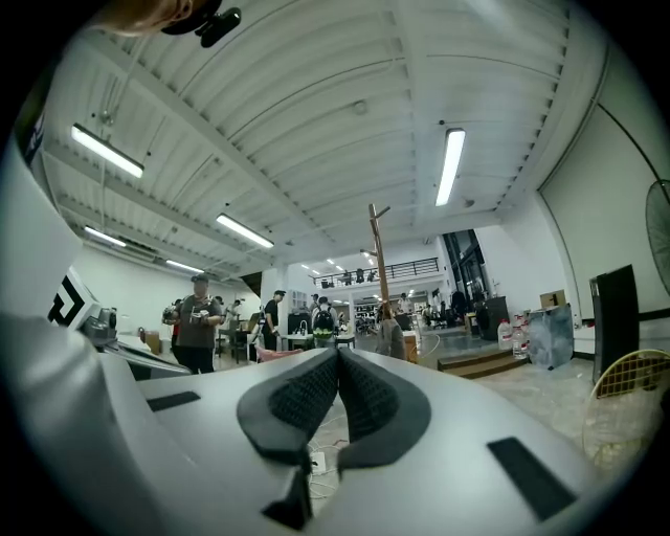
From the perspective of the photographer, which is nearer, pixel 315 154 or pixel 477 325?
pixel 315 154

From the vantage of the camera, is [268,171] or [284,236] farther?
[284,236]

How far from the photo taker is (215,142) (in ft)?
4.003

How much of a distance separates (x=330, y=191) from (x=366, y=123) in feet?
3.945

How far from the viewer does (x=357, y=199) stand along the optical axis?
8.821ft

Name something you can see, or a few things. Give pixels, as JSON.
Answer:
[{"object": "stand", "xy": [382, 274]}]

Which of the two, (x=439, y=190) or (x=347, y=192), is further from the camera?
(x=347, y=192)

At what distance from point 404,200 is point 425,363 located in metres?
3.232

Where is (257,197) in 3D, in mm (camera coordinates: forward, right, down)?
(2378, -1368, -1225)

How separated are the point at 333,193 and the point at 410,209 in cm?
166.0

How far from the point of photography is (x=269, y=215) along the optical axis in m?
2.883

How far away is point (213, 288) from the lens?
463.1 cm

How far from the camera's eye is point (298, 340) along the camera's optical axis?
3818 mm

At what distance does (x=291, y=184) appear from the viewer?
2.236 meters

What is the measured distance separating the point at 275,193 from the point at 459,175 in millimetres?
3017

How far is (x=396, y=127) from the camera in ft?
4.660

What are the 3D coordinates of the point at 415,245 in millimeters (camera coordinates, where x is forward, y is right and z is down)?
(5720, 2987, -928)

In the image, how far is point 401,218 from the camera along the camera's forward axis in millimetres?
3264
